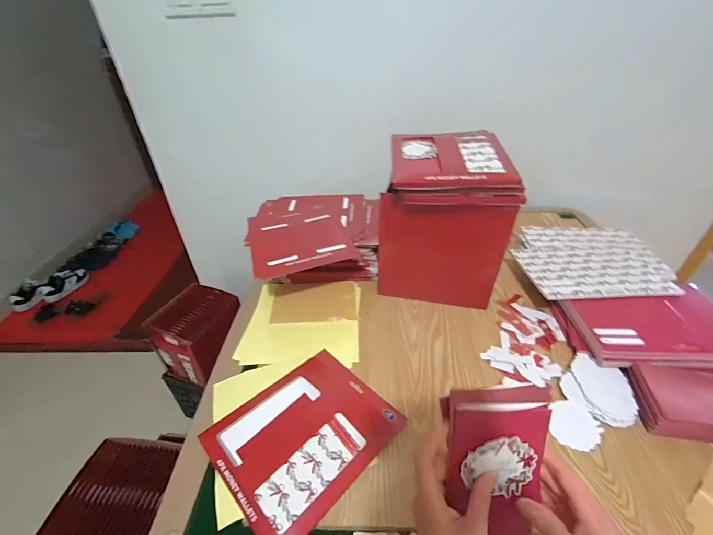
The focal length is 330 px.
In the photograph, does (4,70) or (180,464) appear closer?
(180,464)

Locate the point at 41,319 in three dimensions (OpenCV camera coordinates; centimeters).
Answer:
(-121.2, 20.0, 128.1)

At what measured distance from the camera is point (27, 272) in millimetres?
1278

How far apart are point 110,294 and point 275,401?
5.097 ft

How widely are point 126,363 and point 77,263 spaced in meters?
0.51

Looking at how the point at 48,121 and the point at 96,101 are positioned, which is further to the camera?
the point at 96,101

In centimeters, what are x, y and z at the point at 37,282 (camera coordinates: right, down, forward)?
(-124.0, 5.8, 129.4)

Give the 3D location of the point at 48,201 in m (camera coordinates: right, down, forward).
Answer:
(-1.342, -0.286, 1.453)

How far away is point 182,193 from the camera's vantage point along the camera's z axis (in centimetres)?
100.0

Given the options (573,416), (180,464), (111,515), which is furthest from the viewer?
(111,515)

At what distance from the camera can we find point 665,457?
1.439 feet

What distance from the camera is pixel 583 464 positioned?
0.43 meters

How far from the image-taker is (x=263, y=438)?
0.45 metres

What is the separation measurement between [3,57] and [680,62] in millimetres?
2529

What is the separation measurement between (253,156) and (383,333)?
2.530 ft

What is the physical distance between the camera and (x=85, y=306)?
1469 mm

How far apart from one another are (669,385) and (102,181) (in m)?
2.27

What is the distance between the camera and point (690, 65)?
3.108 feet

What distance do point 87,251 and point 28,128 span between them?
0.57m

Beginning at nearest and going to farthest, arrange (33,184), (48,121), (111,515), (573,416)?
(573,416) < (111,515) < (33,184) < (48,121)

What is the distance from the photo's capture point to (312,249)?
65.3cm

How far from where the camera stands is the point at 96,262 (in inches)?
62.29

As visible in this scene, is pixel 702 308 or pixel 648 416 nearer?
pixel 648 416
